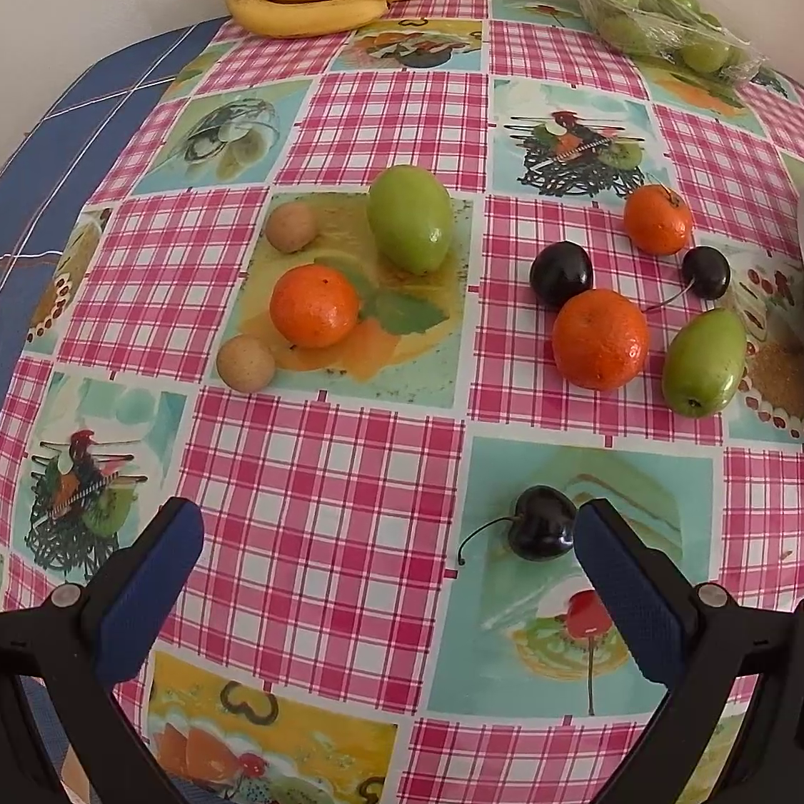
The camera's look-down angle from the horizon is 72°.
